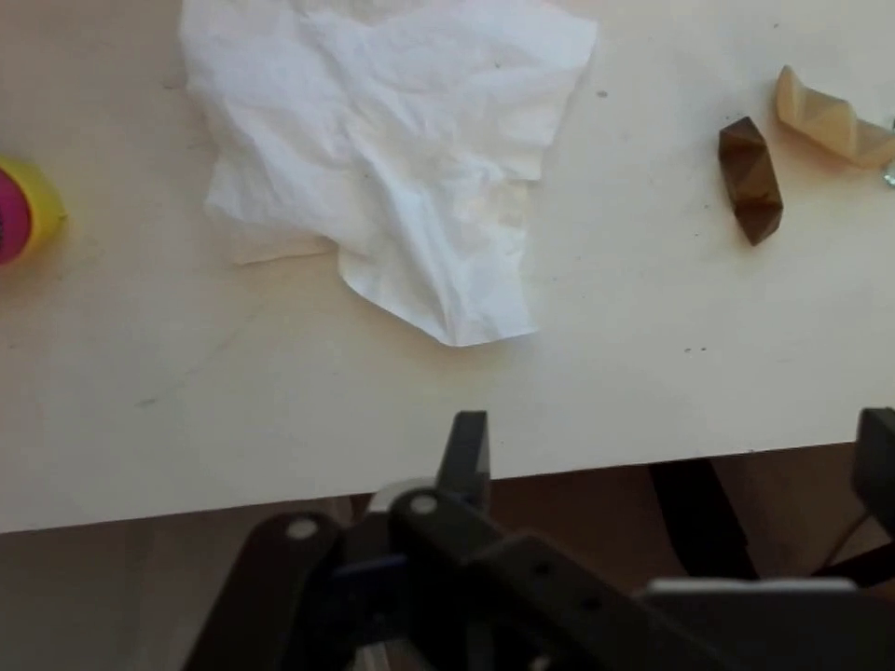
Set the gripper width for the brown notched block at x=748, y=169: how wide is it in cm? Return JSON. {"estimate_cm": 2.5}
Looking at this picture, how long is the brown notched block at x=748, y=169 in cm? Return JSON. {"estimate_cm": 6.2}
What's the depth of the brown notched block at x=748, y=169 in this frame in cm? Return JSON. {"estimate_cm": 35.4}
